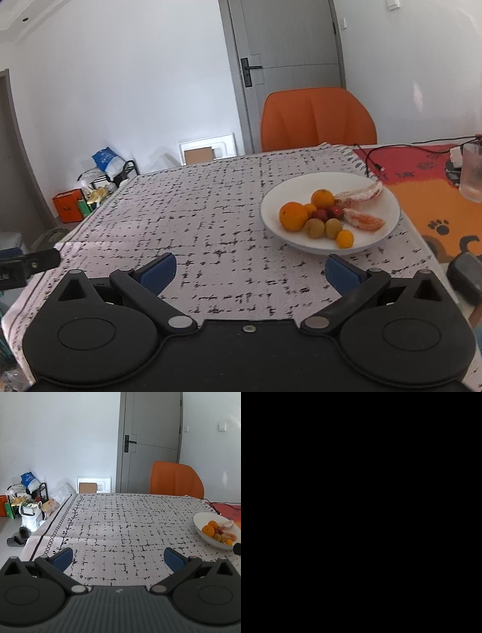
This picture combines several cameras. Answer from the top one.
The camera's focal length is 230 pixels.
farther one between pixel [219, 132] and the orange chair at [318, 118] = Pixel [219, 132]
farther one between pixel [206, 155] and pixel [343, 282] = Pixel [206, 155]
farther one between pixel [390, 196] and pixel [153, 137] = Pixel [153, 137]
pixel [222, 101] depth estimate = 1.70 m
